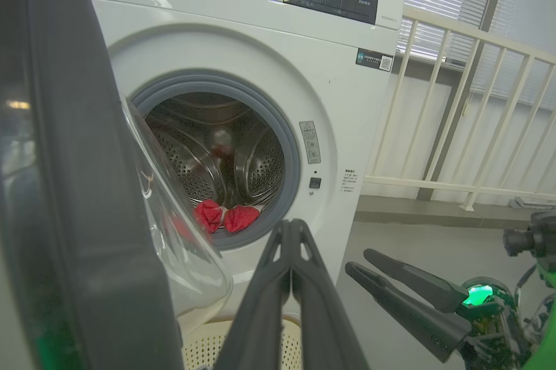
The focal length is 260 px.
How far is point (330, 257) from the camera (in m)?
0.556
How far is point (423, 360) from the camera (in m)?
0.667
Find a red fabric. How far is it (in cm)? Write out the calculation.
Location: (241, 215)
Edge pixels: (225, 226), (254, 207)
Apparent span = √((254 − 225)² + (226 − 207)²) = 35 px
Physical span ≈ 7.3 cm
Depth = focal length × physical span / apparent span = 260 × 7.3 / 35 = 54.2 cm
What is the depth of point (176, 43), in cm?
37.0
